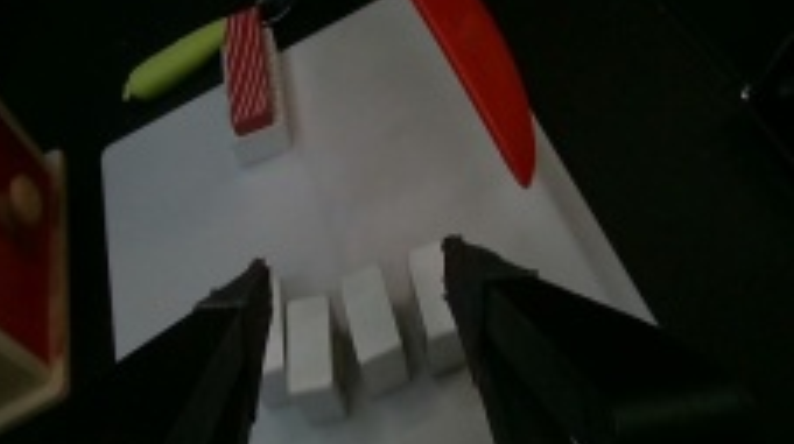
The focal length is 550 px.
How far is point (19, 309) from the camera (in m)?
0.306
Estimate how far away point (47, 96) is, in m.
0.433
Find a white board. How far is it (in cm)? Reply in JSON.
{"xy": [390, 228], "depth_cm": 32.2}
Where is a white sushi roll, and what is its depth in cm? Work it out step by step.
Location: (369, 340)
Edges: (350, 338), (397, 324)
Apparent size = √((397 - 350)² + (338 - 324)²) = 49 px
True size ≈ 2.2 cm
Distance = focal length × true size / apparent size = 550 × 2.2 / 49 = 24.7 cm
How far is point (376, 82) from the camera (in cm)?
37.2
